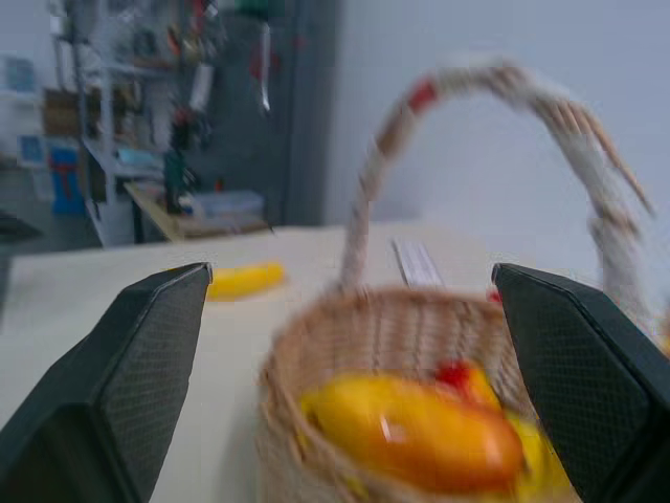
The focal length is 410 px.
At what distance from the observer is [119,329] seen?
0.065 metres

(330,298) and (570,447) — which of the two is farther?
(330,298)

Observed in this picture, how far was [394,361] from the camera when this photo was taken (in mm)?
345

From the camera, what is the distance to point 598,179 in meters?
0.155

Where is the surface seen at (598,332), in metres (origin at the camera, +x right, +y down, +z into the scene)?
(0.044, 0.014, 0.067)

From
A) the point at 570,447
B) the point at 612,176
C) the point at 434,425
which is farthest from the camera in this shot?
the point at 434,425

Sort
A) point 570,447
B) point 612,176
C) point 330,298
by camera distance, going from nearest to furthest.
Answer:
point 570,447 < point 612,176 < point 330,298

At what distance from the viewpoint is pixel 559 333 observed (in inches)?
2.95

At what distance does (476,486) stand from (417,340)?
0.143 meters

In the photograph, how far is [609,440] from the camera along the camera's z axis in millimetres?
62

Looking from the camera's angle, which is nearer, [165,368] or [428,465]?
[165,368]

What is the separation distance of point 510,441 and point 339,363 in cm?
13.6

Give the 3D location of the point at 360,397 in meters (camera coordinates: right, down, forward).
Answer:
(0.017, 0.083, 0.231)

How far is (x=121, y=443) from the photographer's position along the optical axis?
0.059 m

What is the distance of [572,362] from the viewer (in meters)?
0.071

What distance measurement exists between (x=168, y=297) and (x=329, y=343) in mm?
236

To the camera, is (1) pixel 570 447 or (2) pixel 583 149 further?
(2) pixel 583 149

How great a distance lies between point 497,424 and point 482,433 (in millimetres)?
12

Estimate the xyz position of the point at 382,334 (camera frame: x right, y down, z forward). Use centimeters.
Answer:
(4.3, 6.9, 33.5)

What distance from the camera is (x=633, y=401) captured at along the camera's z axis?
0.058 metres

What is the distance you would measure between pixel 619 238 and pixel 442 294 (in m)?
0.181

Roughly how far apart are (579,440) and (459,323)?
0.905ft

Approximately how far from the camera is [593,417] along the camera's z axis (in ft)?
0.215
